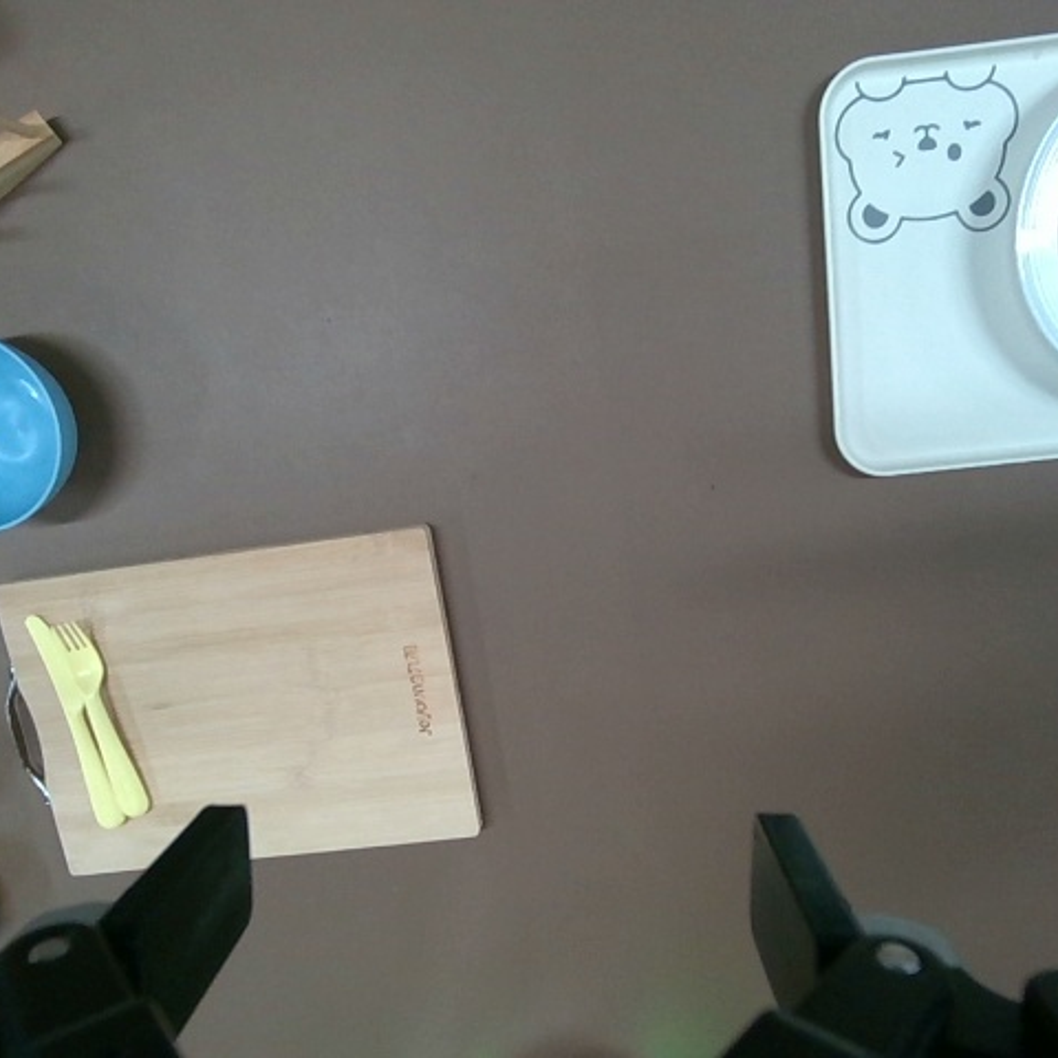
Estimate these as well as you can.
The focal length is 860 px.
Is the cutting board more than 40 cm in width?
No
